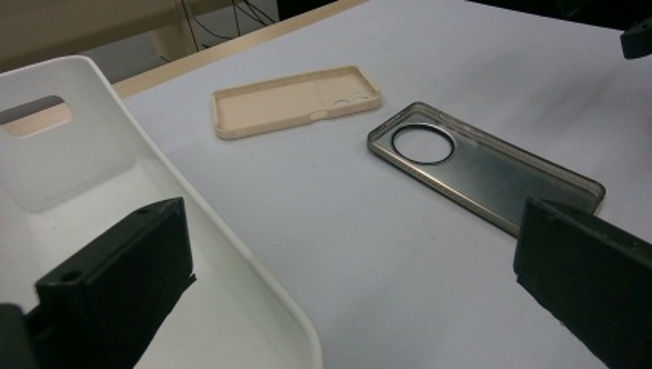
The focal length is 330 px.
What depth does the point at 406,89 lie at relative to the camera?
0.363 meters

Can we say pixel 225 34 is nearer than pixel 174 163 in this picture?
No

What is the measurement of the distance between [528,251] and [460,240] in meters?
0.147

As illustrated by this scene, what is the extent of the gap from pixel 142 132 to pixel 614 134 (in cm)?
37.2

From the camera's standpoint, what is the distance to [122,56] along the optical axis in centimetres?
211.7

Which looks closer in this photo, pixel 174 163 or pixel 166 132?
pixel 174 163

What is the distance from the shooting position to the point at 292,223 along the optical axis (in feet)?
0.778

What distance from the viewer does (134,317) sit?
0.065 m

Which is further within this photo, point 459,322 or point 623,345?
point 459,322

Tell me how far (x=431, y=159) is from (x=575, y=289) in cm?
21.9

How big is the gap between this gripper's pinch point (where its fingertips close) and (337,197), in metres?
0.141

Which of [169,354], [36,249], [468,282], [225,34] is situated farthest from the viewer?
[225,34]

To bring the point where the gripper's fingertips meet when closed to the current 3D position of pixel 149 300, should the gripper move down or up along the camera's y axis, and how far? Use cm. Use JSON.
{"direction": "down", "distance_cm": 1.7}

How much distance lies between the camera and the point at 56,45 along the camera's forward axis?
1.319 m

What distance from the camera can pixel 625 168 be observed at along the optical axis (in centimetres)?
26.5

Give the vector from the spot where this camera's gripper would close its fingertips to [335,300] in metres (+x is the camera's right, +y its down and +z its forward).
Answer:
(-0.004, 0.060, 0.082)

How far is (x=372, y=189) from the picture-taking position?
0.258 meters

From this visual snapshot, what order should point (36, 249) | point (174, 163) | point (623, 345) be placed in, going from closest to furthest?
point (623, 345)
point (36, 249)
point (174, 163)

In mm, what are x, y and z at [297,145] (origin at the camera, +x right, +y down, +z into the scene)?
(-25, -36, 301)

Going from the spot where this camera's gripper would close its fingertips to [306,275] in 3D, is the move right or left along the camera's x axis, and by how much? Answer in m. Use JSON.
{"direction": "left", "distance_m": 0.021}

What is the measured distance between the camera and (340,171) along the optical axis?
0.274 meters

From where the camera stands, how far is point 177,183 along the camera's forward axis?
0.140 metres

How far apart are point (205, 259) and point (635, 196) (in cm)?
31.1

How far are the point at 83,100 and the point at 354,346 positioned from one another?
0.256m

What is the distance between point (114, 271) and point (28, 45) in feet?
5.629

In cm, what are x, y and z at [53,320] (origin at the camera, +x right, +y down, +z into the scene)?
(-4.4, 2.2, 5.4)

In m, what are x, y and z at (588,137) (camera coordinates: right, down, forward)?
(0.233, -0.042, 0.293)
